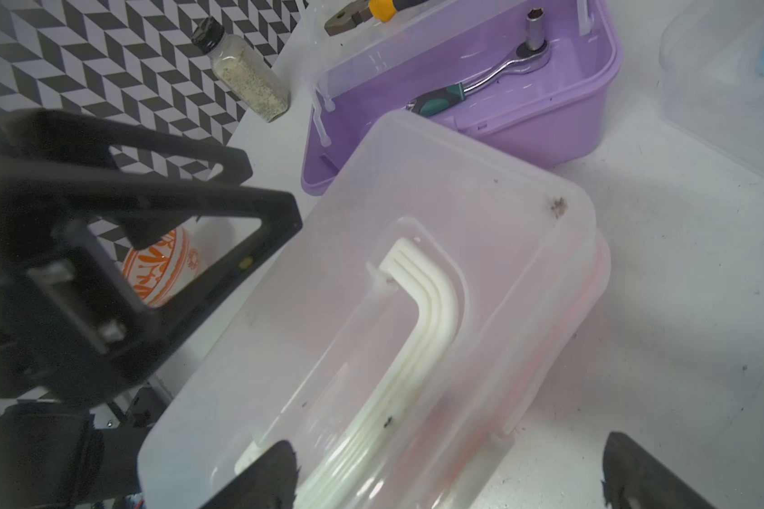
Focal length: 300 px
Input: How far does the hand need to go straight ahead to be even with the pink toolbox at pixel <420, 187>? Roughly is fine.
Output: 9 cm
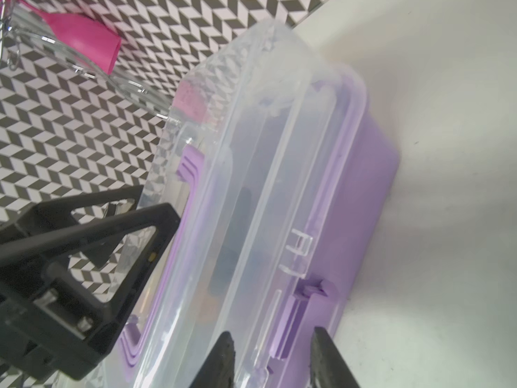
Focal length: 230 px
Input: How far does the hand need to go straight ahead to be even with the purple latch at pixel <300, 318>? Roughly is fine.
Output: 3 cm
